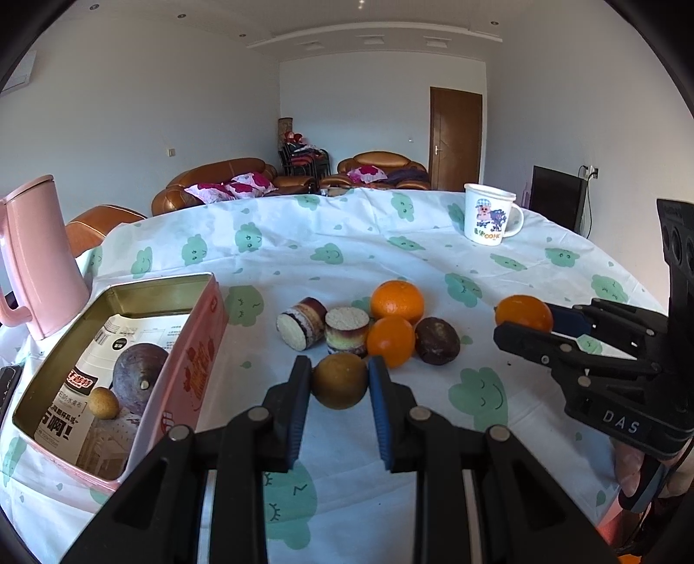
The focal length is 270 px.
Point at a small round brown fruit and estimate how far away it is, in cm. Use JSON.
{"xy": [338, 378], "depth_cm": 10.8}
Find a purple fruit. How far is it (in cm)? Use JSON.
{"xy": [138, 365], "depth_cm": 12.3}
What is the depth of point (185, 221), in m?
0.39
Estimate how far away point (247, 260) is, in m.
0.35
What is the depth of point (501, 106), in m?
2.58
